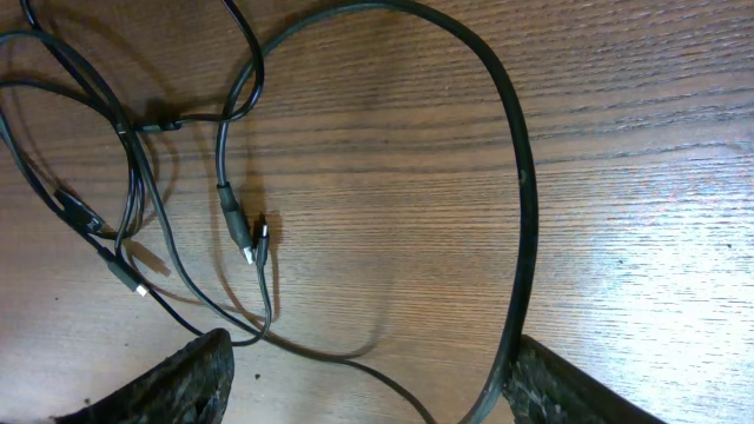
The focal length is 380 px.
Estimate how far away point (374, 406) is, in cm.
26.1
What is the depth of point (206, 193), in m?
0.21
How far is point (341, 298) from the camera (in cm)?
21.9
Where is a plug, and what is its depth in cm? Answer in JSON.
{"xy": [237, 223], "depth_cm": 20.0}
